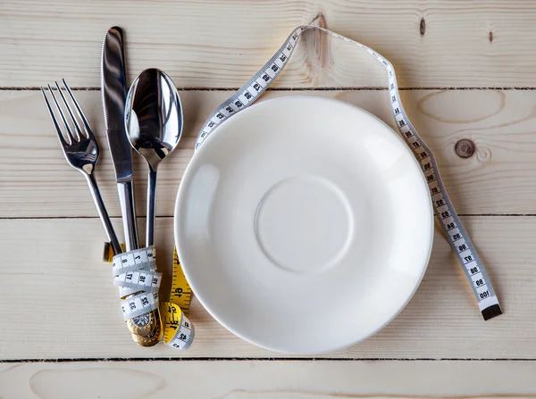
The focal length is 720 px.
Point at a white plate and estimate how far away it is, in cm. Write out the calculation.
Pixel: (304, 225)
Edge pixels: (182, 178), (423, 270)
Size in pixels = √((423 − 182)² + (270 − 178)²) = 258 px
Actual size ≈ 19.8 cm
Distance from the camera = focal length × actual size ÷ size in pixels = 720 × 19.8 ÷ 258 = 55.3 cm
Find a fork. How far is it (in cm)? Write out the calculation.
Pixel: (80, 149)
Edge pixels: (55, 83), (120, 253)
Size in pixels = √((120 − 55)² + (253 − 83)²) = 182 px
Actual size ≈ 14.3 cm
Distance from the camera = focal length × actual size ÷ size in pixels = 720 × 14.3 ÷ 182 = 56.6 cm
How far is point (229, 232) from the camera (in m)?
0.56
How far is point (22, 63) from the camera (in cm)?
57.8
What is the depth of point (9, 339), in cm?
57.1
